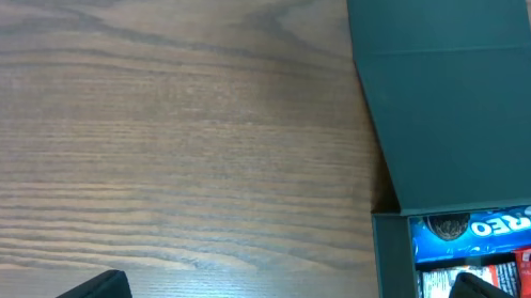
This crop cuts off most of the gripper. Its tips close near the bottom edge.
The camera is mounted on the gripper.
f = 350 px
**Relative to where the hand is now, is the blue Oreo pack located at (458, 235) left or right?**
right

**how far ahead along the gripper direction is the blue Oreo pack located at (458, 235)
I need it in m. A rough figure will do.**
0.17

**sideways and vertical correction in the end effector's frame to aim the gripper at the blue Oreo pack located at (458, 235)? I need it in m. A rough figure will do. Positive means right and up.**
[0.15, -0.11]

